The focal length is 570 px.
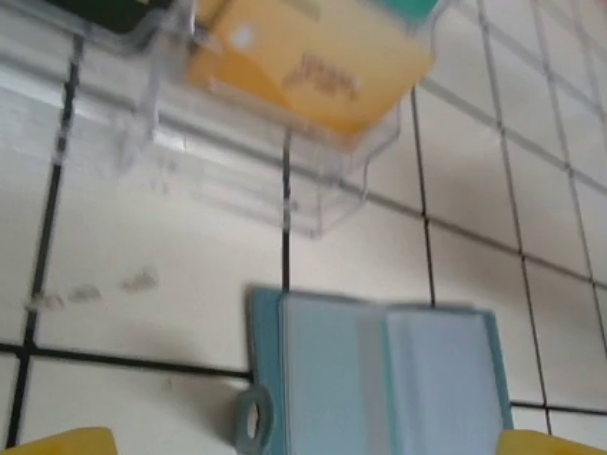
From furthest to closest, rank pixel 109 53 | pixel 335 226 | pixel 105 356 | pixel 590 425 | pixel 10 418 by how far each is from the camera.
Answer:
pixel 590 425 > pixel 335 226 > pixel 109 53 > pixel 105 356 > pixel 10 418

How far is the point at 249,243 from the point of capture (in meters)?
0.238

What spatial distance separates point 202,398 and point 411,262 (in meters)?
0.145

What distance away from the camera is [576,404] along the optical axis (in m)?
0.366

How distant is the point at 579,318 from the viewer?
407 mm

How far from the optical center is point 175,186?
0.734ft

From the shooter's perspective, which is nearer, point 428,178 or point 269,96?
point 269,96

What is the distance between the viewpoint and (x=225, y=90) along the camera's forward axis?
0.716 ft

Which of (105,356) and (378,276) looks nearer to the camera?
(105,356)

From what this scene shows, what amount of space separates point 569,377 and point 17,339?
0.338 meters

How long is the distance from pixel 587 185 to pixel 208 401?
418mm

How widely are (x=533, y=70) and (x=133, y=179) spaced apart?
1.329 ft

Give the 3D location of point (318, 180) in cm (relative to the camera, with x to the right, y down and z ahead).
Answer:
(0.7, -2.2, 27.8)

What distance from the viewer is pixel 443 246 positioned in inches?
12.86

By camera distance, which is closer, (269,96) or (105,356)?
(105,356)

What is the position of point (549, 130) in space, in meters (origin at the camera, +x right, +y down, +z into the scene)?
(0.206, -0.081, 0.479)

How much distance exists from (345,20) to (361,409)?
0.507ft

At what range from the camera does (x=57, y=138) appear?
0.199m

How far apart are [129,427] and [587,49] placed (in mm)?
621

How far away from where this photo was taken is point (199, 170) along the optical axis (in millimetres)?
233

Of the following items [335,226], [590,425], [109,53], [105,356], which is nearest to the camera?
[105,356]

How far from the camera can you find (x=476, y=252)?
0.347 m

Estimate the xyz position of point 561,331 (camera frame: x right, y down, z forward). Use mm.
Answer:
(176, 71, 384)
